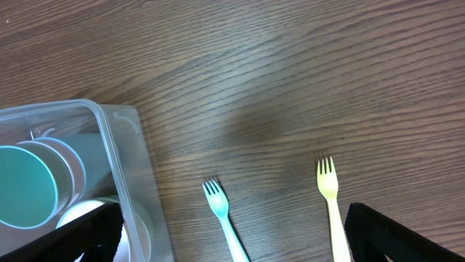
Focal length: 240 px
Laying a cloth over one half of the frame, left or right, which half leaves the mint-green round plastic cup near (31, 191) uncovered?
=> right
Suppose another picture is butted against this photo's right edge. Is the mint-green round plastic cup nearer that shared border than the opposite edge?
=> no
